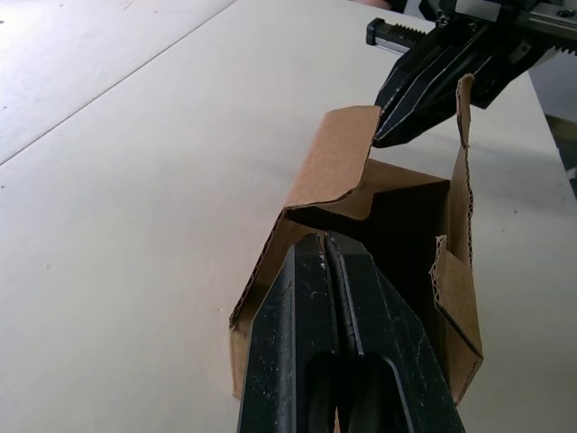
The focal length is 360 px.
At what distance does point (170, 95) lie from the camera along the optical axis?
11.27 inches

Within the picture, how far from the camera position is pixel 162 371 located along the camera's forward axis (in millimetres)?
144

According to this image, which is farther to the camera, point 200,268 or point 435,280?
point 200,268

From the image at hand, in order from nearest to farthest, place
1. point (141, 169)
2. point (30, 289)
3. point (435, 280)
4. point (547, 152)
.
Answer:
point (435, 280) → point (30, 289) → point (141, 169) → point (547, 152)

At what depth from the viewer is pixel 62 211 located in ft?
0.65

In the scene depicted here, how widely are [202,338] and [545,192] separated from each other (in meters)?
0.27

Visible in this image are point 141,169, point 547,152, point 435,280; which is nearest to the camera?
point 435,280

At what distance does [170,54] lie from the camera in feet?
1.09

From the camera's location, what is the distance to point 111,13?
14.69 inches

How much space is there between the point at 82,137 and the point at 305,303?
235 millimetres

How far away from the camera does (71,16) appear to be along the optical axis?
0.35m

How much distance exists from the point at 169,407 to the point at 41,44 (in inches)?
13.03

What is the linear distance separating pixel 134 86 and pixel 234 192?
5.64 inches

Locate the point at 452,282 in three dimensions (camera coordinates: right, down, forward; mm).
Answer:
(40, 17, 87)

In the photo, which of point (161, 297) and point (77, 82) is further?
point (77, 82)

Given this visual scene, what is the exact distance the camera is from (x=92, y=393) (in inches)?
5.34

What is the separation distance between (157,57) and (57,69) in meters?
0.08

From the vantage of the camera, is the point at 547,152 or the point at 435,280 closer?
the point at 435,280

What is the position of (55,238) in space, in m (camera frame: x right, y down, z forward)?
(-0.122, 0.012, 0.185)

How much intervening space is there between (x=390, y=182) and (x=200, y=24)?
1.105 feet

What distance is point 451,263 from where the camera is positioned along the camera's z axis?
0.09m

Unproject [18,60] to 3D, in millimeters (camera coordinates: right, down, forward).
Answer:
(-220, -125, 286)

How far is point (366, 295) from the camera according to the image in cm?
6.6
